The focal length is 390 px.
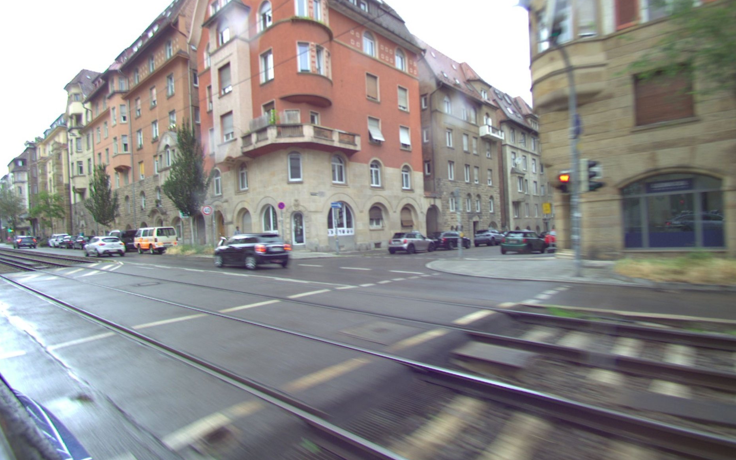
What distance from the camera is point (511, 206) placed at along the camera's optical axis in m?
52.0

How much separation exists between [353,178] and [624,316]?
19618 millimetres

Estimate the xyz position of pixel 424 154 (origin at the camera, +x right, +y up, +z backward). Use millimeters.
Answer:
(5662, 7401, -39552)

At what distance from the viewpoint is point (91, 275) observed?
15.9 meters

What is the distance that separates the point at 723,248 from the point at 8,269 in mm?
33683

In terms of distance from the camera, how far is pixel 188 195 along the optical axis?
2717cm

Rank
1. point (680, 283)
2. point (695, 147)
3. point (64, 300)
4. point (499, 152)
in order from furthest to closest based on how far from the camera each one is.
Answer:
1. point (499, 152)
2. point (695, 147)
3. point (64, 300)
4. point (680, 283)

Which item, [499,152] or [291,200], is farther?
[499,152]

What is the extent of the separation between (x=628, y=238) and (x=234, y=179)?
2501cm

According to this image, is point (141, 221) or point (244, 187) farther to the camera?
point (141, 221)

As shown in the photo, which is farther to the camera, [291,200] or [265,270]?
[291,200]

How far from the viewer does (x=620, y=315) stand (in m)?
13.5

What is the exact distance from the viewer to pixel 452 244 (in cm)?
2955

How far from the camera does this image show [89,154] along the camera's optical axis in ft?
176

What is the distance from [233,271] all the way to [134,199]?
34.4 m

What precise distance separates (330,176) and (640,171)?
1844 cm

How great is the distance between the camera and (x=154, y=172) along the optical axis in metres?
39.7

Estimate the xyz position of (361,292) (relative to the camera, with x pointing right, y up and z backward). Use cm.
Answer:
(-15, -139, -908)

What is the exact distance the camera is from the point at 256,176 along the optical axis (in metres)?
27.6

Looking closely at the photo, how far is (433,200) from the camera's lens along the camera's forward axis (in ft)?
123

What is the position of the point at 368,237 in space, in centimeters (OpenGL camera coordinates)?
(4, -54, -3049)

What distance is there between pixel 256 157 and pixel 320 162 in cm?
462

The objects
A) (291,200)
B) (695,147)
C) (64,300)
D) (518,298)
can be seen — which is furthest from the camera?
(291,200)
